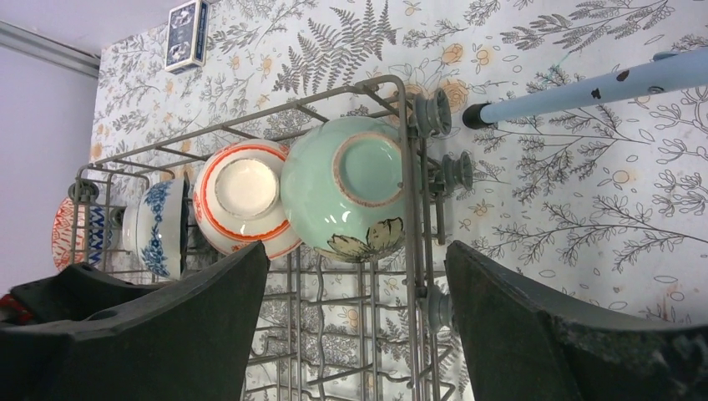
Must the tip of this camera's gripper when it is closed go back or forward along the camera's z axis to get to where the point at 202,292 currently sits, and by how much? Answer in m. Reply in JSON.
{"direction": "back", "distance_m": 0.059}

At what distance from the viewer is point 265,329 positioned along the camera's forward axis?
0.386 meters

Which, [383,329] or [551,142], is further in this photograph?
[383,329]

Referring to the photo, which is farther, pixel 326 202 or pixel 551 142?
pixel 551 142

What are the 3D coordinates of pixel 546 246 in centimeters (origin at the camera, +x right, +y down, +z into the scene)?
(13.8, 3.0, 26.2)

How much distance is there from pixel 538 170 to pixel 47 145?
30.31 inches

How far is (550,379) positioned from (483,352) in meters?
0.038

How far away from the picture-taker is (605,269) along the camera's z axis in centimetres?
24.2

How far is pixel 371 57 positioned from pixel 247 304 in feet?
0.972

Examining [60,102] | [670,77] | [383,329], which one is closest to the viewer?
[670,77]

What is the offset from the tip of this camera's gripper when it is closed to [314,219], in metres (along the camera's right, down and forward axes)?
(-0.029, -0.008, 0.101)

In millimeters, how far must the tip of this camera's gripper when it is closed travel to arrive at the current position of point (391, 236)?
112

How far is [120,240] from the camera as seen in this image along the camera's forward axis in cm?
49.7

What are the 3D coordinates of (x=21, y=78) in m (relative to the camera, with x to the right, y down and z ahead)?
(-0.560, -0.211, 0.596)

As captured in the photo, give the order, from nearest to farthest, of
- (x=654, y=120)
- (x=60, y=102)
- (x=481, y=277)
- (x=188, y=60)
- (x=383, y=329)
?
(x=481, y=277) → (x=654, y=120) → (x=383, y=329) → (x=188, y=60) → (x=60, y=102)

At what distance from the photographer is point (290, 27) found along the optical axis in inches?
16.24

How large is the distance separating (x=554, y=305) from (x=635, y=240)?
21.0 centimetres

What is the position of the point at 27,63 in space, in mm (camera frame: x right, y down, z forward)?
(-556, -237, 602)

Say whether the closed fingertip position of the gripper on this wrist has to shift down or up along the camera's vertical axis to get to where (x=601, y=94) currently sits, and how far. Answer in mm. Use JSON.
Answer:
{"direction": "up", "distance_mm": 69}

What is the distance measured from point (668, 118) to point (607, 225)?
78 mm

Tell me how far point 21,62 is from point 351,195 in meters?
0.702

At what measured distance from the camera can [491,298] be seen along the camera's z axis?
97 mm

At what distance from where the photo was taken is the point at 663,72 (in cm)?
13.8

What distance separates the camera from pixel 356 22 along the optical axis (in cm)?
36.7

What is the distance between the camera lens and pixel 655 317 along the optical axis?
0.745 ft

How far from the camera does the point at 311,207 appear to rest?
9.79 inches

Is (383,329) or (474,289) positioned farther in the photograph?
(383,329)
